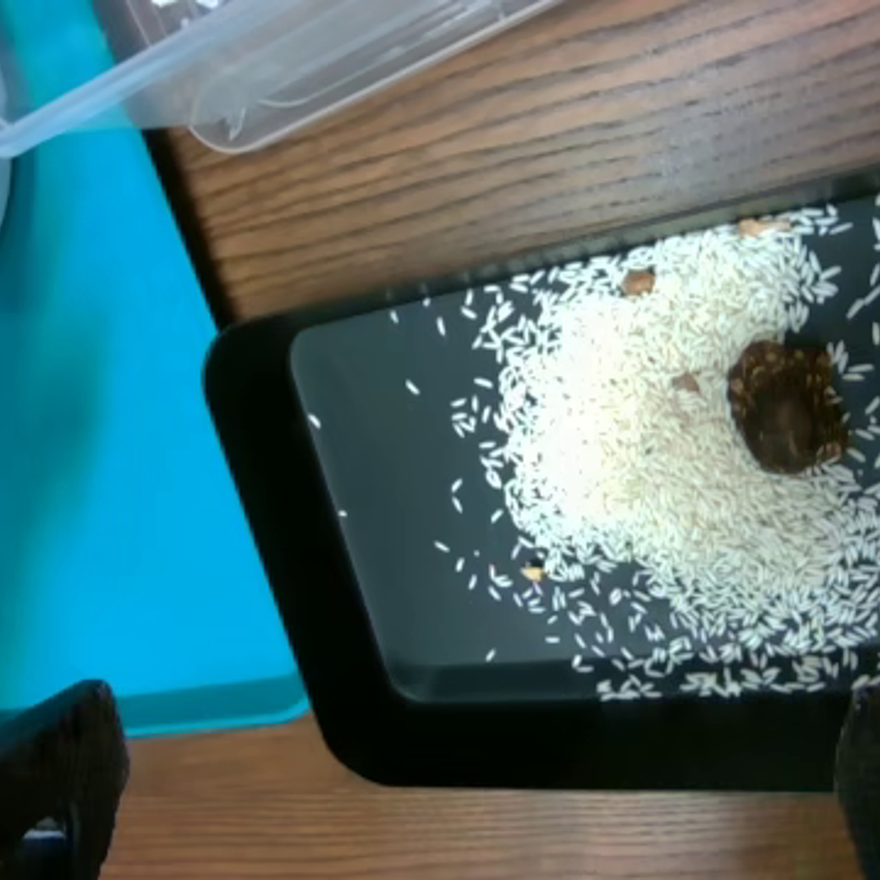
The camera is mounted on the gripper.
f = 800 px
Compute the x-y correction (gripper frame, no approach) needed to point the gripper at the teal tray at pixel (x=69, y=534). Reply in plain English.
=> In the tool frame, pointing the fingers straight at the teal tray at pixel (x=69, y=534) calls for a shift of 196 millimeters left and 127 millimeters down.
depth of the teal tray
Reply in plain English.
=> That's 376 millimeters.
